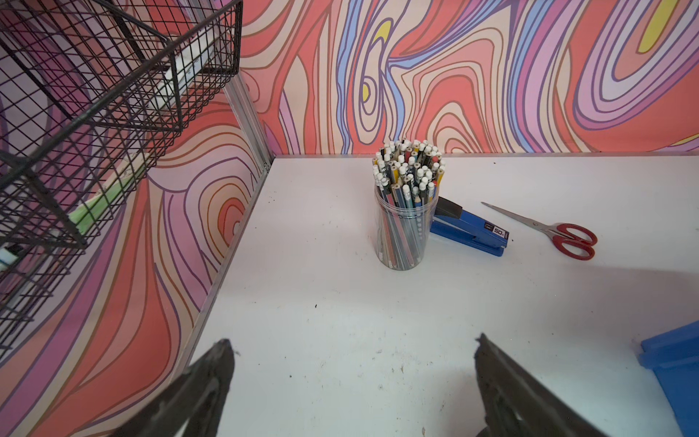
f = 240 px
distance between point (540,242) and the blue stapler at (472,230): 0.128 m
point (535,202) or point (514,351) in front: Point (514,351)
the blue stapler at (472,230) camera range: 0.402 m
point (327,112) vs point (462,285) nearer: Point (462,285)
